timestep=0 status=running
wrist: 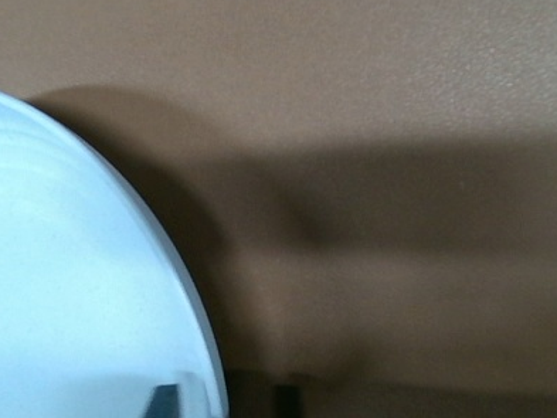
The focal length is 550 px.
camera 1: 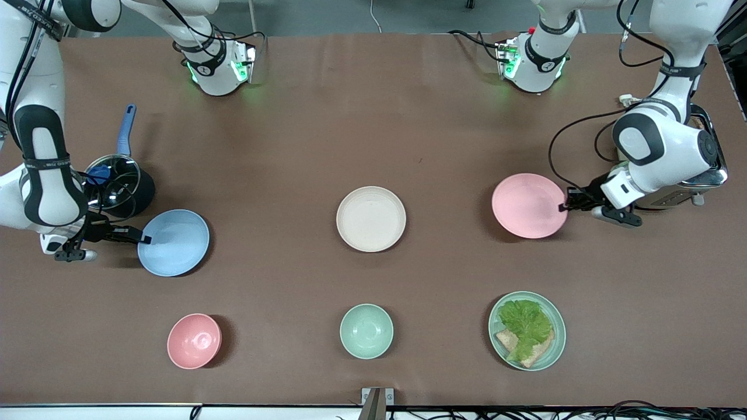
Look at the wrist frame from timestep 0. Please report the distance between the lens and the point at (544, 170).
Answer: About 136 millimeters
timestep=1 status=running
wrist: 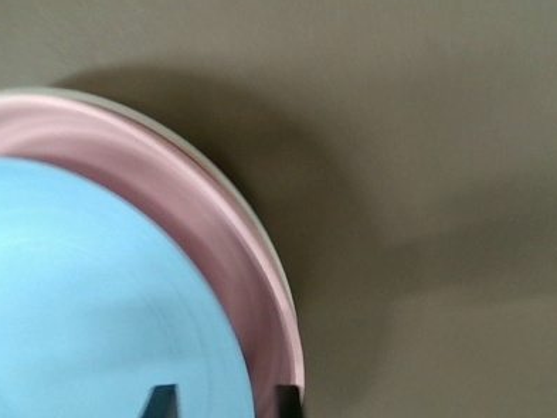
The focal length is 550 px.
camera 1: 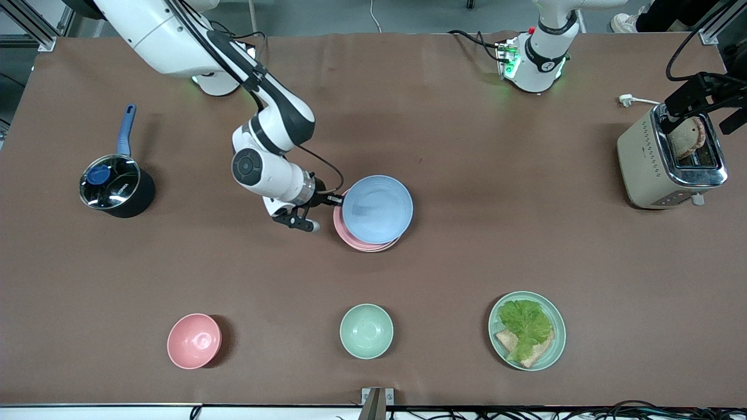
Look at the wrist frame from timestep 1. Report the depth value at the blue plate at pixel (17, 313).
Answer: About 238 millimeters
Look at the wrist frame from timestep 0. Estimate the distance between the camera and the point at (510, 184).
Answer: About 140 millimeters
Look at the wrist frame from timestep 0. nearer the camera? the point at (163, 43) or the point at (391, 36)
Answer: The point at (391, 36)
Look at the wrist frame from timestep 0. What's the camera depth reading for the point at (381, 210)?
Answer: About 153 millimeters
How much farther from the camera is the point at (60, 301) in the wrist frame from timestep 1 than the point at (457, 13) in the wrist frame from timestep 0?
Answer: 91 millimeters
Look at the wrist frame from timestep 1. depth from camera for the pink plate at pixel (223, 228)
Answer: About 186 millimeters
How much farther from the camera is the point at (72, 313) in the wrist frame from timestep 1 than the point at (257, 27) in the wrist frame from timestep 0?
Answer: 72 millimeters
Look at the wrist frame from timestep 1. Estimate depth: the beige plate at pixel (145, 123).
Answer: About 199 millimeters
